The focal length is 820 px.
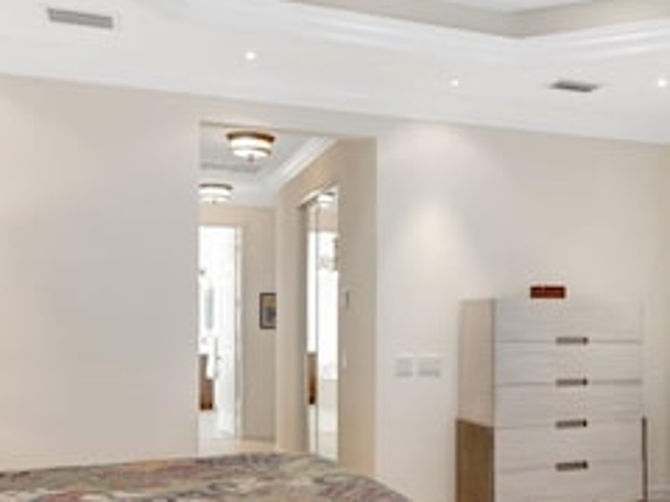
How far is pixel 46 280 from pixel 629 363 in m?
3.24

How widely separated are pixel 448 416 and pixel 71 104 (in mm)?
2680

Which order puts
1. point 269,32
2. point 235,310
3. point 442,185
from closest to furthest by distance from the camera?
point 269,32, point 442,185, point 235,310

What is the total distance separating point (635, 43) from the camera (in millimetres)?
3978

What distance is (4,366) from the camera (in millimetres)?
4372

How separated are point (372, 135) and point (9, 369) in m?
2.32

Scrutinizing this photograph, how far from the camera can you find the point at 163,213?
15.3ft

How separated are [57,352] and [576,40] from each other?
3.07 m

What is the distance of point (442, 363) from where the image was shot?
4950mm

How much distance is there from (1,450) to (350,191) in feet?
8.18

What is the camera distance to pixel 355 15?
13.2 ft

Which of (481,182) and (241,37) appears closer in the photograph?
(241,37)

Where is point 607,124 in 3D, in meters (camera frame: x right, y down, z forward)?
(1.81, -0.83, 5.27)

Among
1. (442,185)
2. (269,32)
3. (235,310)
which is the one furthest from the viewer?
(235,310)

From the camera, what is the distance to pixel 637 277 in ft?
17.4

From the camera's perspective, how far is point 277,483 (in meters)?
2.50

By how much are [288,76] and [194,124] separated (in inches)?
22.6

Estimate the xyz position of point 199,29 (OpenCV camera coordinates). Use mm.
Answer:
(-578, -997, 4044)

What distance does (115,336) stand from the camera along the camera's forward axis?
4523 mm

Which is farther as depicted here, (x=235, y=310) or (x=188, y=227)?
(x=235, y=310)

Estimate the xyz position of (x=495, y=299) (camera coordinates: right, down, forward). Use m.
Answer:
(0.94, 0.29, 4.61)

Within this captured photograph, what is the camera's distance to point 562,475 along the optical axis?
451 cm

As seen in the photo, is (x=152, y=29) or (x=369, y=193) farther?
(x=369, y=193)
